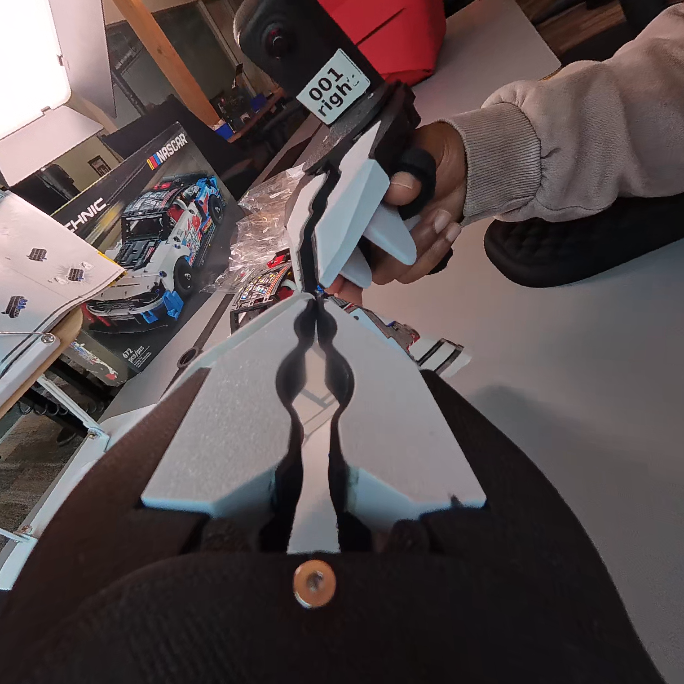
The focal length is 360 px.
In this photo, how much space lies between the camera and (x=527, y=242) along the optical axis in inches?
13.08

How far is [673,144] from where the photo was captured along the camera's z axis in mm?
254

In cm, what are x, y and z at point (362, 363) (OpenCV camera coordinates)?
(0.5, 0.6, 9.9)

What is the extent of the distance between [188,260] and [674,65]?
0.65 meters

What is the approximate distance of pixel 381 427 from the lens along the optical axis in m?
0.08

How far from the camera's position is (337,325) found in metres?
0.12

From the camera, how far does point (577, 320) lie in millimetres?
281

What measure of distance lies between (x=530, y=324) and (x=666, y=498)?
0.14 metres

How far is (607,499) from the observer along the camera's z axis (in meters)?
0.20

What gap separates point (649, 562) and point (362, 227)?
0.661ft

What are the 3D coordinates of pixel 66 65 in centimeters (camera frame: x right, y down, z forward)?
(-41.7, -41.6, 50.9)

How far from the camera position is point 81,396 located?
2221mm

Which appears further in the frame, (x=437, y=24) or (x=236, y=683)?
(x=437, y=24)

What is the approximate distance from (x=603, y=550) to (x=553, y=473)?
4.2cm

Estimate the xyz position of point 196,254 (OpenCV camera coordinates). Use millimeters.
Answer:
(-283, -168, 670)

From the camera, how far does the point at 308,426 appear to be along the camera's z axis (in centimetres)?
33.7

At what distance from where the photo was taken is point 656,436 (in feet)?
0.69

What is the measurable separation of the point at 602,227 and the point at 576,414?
0.520 ft

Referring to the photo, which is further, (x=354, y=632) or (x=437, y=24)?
(x=437, y=24)

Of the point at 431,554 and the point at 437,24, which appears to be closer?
the point at 431,554

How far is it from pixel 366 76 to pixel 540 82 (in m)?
0.13
